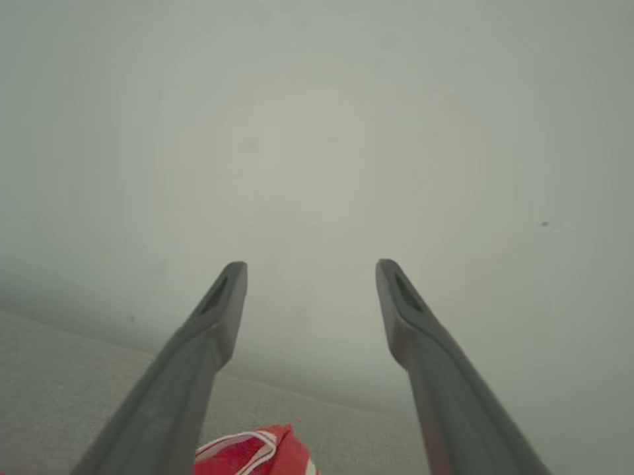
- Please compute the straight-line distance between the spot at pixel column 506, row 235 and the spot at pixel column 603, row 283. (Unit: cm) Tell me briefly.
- Straight line: 14.0 centimetres.
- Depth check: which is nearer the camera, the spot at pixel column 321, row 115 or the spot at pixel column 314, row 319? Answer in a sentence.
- It looks like the spot at pixel column 321, row 115 is nearer.
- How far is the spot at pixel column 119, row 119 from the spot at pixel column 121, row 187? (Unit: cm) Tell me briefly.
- Around 6.9 centimetres, point to point.
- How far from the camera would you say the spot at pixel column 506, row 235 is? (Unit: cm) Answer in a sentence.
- It's about 34.8 centimetres away.
